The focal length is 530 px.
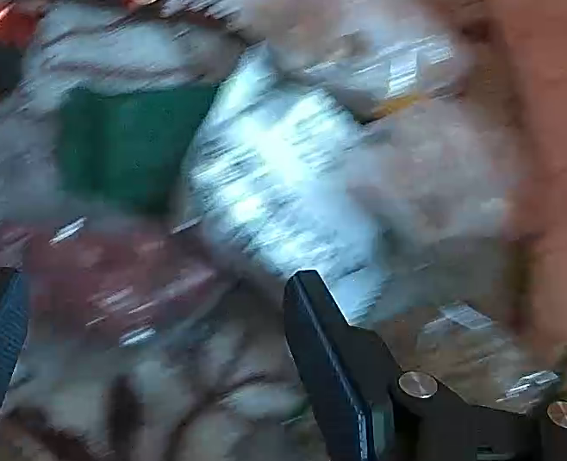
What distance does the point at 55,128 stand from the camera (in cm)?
18.0

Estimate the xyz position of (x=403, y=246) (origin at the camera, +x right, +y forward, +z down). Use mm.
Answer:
(34, 147, 5)

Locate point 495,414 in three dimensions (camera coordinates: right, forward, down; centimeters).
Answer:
(3.8, 8.3, 3.2)

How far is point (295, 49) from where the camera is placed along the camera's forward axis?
0.152 m

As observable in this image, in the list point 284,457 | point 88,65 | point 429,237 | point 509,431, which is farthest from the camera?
point 88,65

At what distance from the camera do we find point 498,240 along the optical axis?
0.443ft

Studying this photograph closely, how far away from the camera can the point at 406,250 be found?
0.482ft

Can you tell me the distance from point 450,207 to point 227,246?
58mm

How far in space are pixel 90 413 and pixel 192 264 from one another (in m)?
0.063

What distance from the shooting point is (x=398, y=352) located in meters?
0.136

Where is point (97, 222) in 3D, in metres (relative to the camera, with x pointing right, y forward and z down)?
(-0.055, 0.152, -0.002)

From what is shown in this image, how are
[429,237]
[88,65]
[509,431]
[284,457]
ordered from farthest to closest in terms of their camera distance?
[88,65] → [284,457] → [429,237] → [509,431]

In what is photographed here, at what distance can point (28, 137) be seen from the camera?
17.7 centimetres

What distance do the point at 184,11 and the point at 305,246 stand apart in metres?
0.107

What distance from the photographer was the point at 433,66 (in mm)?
145

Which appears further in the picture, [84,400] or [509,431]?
[84,400]

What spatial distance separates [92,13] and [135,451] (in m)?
0.171

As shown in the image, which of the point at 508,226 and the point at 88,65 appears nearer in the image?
the point at 508,226

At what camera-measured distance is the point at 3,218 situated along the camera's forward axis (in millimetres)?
168

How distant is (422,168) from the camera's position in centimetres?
13.1

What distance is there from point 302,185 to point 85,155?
73 mm

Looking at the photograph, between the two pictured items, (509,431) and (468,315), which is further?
(468,315)

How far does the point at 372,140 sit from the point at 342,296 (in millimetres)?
42
